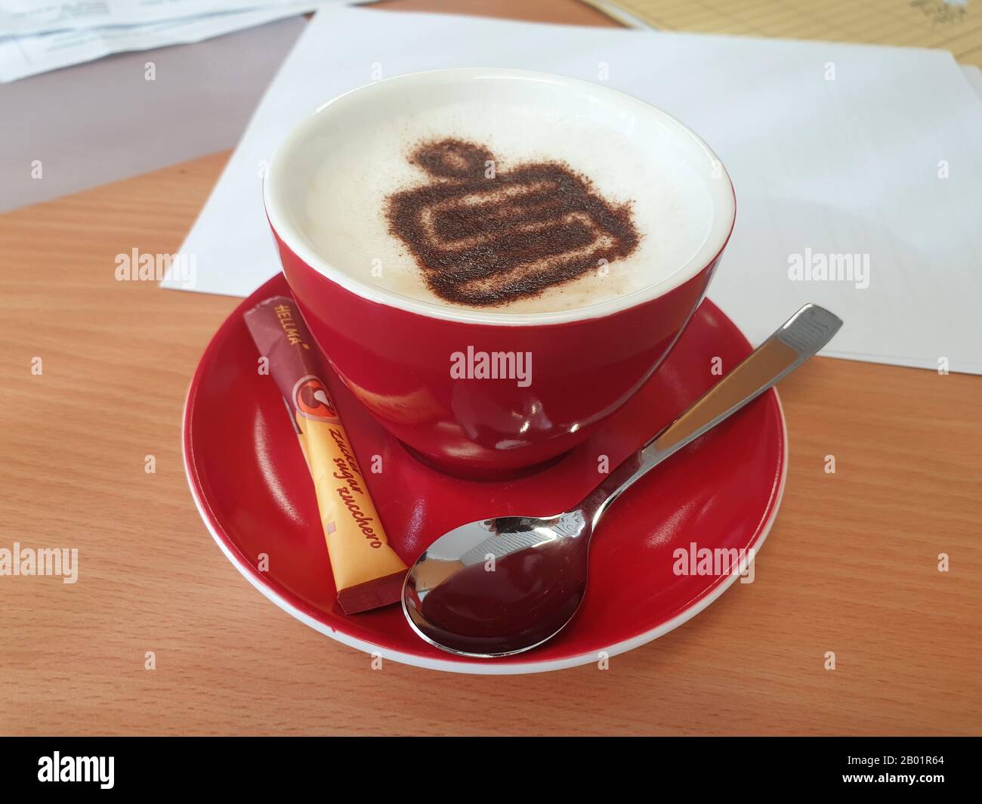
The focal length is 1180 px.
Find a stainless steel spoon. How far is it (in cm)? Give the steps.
Location: (550, 552)
Edge pixels: (423, 638), (835, 316)
Size in pixels = sqrt((835 - 423)^2 + (638 - 316)^2) = 523 px
True size ≈ 12.0 cm
Depth = focal length * true size / size in pixels = 1180 * 12.0 / 523 = 27.1 cm
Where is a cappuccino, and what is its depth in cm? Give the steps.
Location: (506, 206)
Edge pixels: (305, 201), (712, 215)
Size in pixels = sqrt((712 - 305)^2 + (215 - 201)^2) = 407 px
True size ≈ 10.3 cm
Depth = focal length * true size / size in pixels = 1180 * 10.3 / 407 = 29.9 cm
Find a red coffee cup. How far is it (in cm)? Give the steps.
Location: (488, 352)
Edge pixels: (280, 250), (677, 336)
Size in pixels = sqrt((677 - 280)^2 + (336 - 250)^2) = 406 px
True size ≈ 9.2 cm
Depth = focal length * true size / size in pixels = 1180 * 9.2 / 406 = 26.7 cm
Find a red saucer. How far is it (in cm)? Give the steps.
Location: (434, 502)
Edge pixels: (193, 487), (773, 512)
Size in pixels = sqrt((773 - 193)^2 + (512 - 487)^2) = 581 px
True size ≈ 14.2 cm
Depth = focal length * true size / size in pixels = 1180 * 14.2 / 581 = 28.8 cm
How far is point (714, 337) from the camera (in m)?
0.330
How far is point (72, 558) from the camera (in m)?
0.284
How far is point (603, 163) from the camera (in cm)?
31.3
